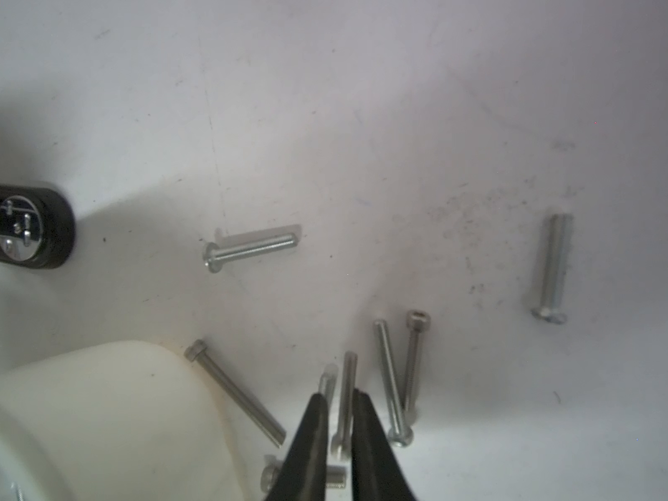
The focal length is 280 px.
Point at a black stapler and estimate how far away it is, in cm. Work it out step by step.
Position in the image: (17, 230)
Opposite edges: (1, 262), (4, 184)
Size in pixels = √((4 - 1)² + (262 - 184)²) = 78 px
Real size ≈ 3.5 cm
Distance = focal length × real size / size in pixels = 280 × 3.5 / 78 = 12.6 cm
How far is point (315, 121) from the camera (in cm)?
10.7
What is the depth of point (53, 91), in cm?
13.2
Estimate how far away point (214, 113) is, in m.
0.115
